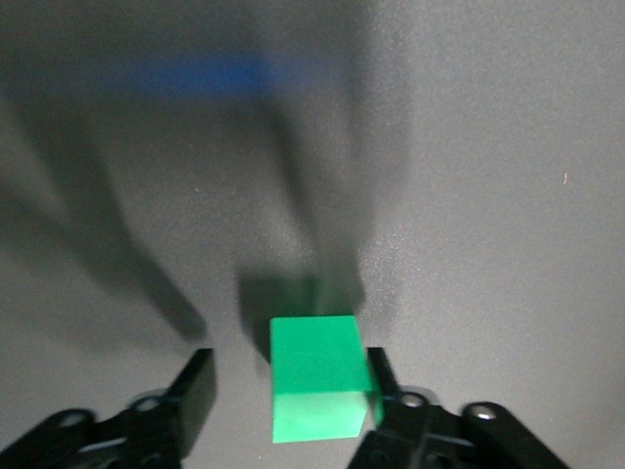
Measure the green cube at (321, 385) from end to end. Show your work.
Real size ≈ 4.8 cm
Edges: (319, 316), (323, 440)
Size in pixels = √((323 - 319)² + (440 - 316)²) = 124 px
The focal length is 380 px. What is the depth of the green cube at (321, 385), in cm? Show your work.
Distance = focal length × real size / size in pixels = 380 × 4.8 / 124 = 14.7 cm
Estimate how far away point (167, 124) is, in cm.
10.2
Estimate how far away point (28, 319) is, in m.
0.14
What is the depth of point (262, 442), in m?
0.22
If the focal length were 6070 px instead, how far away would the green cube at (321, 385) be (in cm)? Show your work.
Distance = focal length × real size / size in pixels = 6070 × 4.8 / 124 = 235.0 cm
